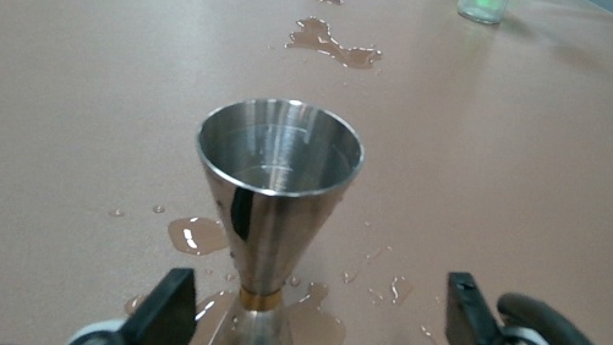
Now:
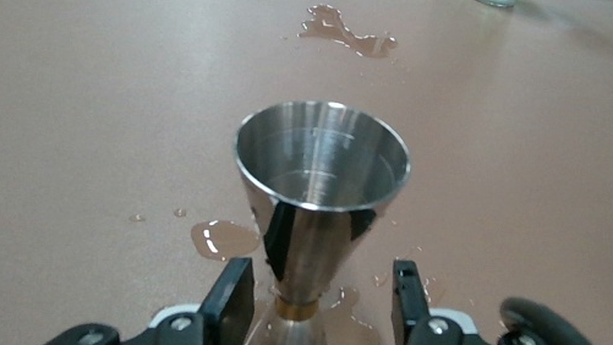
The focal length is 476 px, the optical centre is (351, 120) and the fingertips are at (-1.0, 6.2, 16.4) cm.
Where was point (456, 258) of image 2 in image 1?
[426, 258]
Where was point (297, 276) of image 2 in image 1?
[259, 264]
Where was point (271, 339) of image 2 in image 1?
[236, 331]
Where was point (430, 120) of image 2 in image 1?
[409, 129]
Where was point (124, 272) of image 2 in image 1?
[101, 263]
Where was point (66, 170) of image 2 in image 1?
[50, 167]
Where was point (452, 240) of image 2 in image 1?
[423, 241]
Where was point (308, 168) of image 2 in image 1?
[270, 163]
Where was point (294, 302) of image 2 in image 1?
[257, 292]
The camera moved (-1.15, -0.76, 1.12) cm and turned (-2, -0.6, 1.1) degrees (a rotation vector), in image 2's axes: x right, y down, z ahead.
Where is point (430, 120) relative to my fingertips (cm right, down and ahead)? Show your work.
Same point in image 1: (409, 129)
Lens distortion: small
Without the rotation = (409, 129) rotated by (2, 0.6, -1.1) degrees = (414, 111)
Disparity in x = 414 - 430 = -16 px
Pixels from centre = 414 - 351 = 63 px
Depth = (focal length · move right - pixels from centre · move ahead) / disparity = (476 · (-1.15) - 63 · 1.12) / (-16) = (-547.4 - 70.56) / (-16) = -617.96 / (-16) = 38.6 cm
Right of the camera = (x - centre x) · depth / focal length = (430 - 351) · 38.6 / 476 = 6.4 cm
Down from the camera = (y - centre y) · depth / focal length = (120 - 120) · 38.6 / 476 = 0.0 cm
From the fingertips = (right, down, depth) - fingertips = (6.4, 0.0, 38.6) - (-1.0, 6.2, 16.4) = (7.4, -6.2, 22.2) cm
If I closed now, would that point be between the fingertips? no
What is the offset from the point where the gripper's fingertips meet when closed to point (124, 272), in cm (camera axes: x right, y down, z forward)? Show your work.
Same point in image 1: (101, 263)
Lens distortion: small
Without the rotation = (101, 263) rotated by (2, 0.6, -1.1) degrees = (112, 249)
Disparity in y = 249 - 272 = -23 px
Pixels from centre = 249 - 120 = 129 px
Depth = (focal length · move down - pixels from centre · move ahead) / disparity = (476 · (-0.76) - 129 · 1.12) / (-23) = (-361.76 - 144.48) / (-23) = -506.24 / (-23) = 22.0 cm
Right of the camera = (x - centre x) · depth / focal length = (124 - 351) · 22.0 / 476 = -10.5 cm
Down from the camera = (y - centre y) · depth / focal length = (272 - 120) · 22.0 / 476 = 7.0 cm
From the fingertips = (right, down, depth) - fingertips = (-10.5, 7.0, 22.0) - (-1.0, 6.2, 16.4) = (-9.5, 0.8, 5.6) cm
If I closed now, would that point be between the fingertips? no
